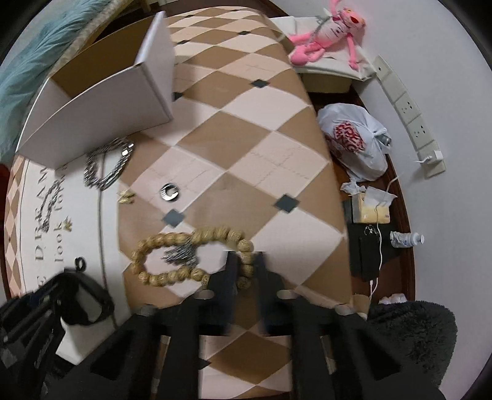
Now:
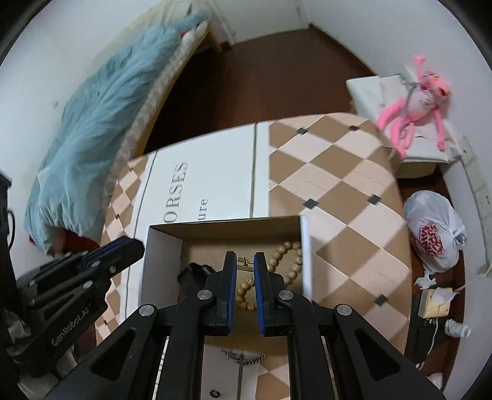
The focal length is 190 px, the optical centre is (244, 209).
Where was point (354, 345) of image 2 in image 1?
on the gripper
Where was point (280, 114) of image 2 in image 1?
hidden
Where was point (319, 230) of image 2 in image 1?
[188, 52]
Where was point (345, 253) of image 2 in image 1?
[212, 58]
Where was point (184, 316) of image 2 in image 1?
on the gripper
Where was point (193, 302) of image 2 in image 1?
on the gripper
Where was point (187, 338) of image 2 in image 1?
on the gripper
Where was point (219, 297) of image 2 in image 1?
on the gripper
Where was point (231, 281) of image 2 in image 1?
on the gripper
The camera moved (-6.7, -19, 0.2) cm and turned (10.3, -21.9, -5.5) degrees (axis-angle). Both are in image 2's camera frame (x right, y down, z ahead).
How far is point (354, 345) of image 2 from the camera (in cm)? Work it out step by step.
In image 1: it moves with the camera, so can't triangulate
Depth by eye ≈ 4.5 cm
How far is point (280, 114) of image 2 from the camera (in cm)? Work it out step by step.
In image 1: hidden, so can't triangulate
Depth by eye ≈ 90.4 cm
